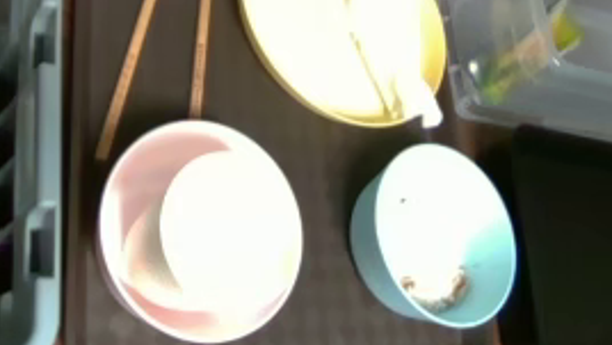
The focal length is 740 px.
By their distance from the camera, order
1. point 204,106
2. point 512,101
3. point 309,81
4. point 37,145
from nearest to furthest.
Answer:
point 37,145
point 204,106
point 309,81
point 512,101

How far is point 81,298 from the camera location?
403 millimetres

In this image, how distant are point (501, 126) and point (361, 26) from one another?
0.512ft

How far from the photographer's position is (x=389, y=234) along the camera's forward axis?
0.528 m

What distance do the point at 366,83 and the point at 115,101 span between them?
0.200 metres

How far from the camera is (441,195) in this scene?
0.543m

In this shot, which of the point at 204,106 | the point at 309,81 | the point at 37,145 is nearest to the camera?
the point at 37,145

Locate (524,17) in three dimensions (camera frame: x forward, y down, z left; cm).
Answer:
(56.6, -11.9, -16.6)

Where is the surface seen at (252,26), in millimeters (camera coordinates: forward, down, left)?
(495, -99, 37)

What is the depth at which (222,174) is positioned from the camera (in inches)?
15.37

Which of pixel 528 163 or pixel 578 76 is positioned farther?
pixel 528 163

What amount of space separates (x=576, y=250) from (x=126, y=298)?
1.335ft

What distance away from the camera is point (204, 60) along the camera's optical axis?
1.580 feet

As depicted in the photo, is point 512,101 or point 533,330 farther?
point 512,101

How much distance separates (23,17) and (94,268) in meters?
0.142

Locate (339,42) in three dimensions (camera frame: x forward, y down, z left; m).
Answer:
(0.554, -0.098, -0.024)

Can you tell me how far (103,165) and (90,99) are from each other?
0.042m

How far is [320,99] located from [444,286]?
154 millimetres

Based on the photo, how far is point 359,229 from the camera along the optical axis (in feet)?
1.651

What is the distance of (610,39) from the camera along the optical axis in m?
0.759

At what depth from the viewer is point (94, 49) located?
444 mm

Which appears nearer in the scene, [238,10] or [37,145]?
[37,145]

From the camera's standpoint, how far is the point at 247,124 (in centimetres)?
49.0
